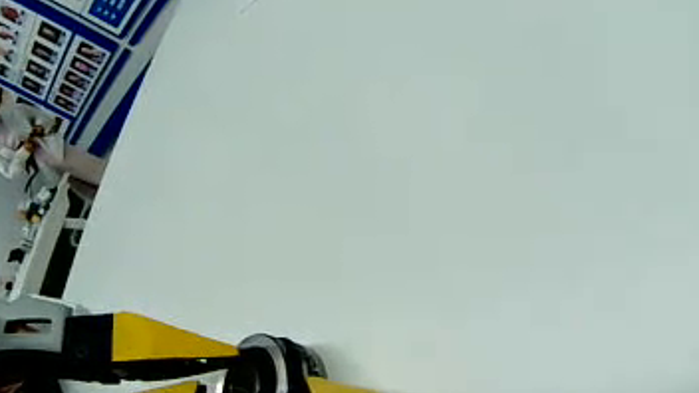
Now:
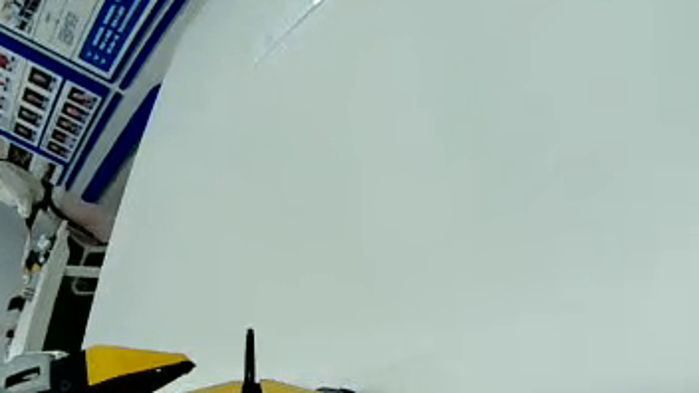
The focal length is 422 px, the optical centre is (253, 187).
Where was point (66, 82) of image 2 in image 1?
[75, 36]
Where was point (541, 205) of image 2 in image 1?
[525, 132]
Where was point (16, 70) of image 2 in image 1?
[26, 24]
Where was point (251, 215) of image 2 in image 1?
[223, 154]
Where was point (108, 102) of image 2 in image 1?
[116, 57]
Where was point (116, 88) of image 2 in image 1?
[125, 44]
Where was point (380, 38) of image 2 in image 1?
out of view
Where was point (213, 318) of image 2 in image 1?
[176, 261]
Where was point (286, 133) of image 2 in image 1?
[267, 71]
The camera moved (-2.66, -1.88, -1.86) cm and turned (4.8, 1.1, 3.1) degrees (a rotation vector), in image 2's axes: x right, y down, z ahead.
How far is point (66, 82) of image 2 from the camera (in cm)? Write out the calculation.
Match in image 1: (75, 36)
Lens distortion: too large to triangulate
Depth: about 273.2 cm
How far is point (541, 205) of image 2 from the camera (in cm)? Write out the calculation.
Match in image 1: (525, 132)
Lens distortion: too large to triangulate
Depth: about 13.1 cm
